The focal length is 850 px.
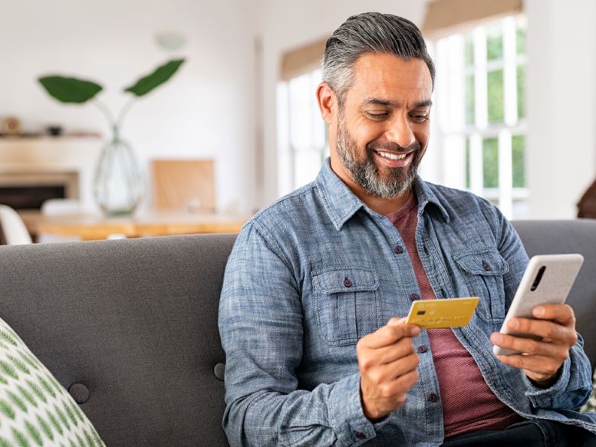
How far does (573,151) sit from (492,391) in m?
3.79

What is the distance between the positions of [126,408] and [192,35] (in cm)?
859

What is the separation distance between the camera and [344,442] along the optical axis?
4.22 feet

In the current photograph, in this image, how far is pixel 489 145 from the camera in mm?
6267

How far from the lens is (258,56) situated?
396 inches

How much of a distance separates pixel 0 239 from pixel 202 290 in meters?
4.88

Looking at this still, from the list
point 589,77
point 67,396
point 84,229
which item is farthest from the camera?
point 589,77

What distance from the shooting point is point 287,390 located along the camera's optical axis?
54.7 inches

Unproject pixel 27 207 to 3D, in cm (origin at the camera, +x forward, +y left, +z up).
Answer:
(916, 289, 17)

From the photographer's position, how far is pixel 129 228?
13.3 ft

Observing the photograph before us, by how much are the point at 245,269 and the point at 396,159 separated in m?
0.36

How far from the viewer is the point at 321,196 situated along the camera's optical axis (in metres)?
1.64

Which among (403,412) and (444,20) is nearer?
(403,412)

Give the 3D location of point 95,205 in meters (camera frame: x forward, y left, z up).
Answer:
(9.05, 2.14, 0.19)

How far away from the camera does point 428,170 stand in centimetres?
676

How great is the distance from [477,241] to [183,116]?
820cm

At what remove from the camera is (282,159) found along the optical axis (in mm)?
9338

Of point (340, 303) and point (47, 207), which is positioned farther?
point (47, 207)

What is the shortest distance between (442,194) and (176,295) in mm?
574

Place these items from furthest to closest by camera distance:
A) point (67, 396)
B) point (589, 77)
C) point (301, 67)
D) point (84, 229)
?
point (301, 67)
point (589, 77)
point (84, 229)
point (67, 396)

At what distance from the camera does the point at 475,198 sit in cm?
173

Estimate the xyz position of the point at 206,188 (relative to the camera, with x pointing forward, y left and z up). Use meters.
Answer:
(9.72, 1.04, 0.40)

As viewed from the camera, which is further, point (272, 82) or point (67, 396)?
point (272, 82)
